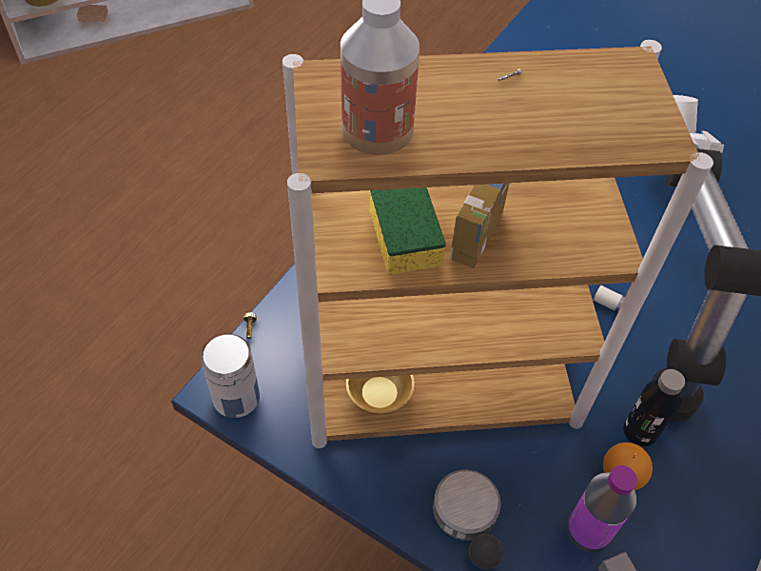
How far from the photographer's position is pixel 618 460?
3.546 feet

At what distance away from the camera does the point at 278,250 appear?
216.1 cm

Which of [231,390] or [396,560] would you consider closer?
[231,390]

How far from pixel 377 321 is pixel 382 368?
6.9cm

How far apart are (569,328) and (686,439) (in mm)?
275

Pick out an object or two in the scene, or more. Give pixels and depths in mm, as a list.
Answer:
- can [230, 375]: 1064 mm
- ball [485, 551]: 1019 mm

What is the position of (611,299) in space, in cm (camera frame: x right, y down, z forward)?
(35.1, 2.1, 126.6)

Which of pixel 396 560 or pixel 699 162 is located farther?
pixel 396 560

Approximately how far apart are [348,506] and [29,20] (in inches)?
87.27

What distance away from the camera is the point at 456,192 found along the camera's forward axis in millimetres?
942

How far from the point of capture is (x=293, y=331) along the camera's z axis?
124.6 centimetres

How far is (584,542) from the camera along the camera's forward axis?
1.044 meters

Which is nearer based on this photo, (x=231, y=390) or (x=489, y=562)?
(x=489, y=562)

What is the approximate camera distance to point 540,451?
3.750 feet

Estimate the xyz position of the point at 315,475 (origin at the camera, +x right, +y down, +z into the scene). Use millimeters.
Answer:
(-87, 254, 1114)

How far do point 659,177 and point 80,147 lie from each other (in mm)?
1629

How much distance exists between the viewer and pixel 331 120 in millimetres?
764

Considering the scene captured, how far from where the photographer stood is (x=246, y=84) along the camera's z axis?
2.531 m
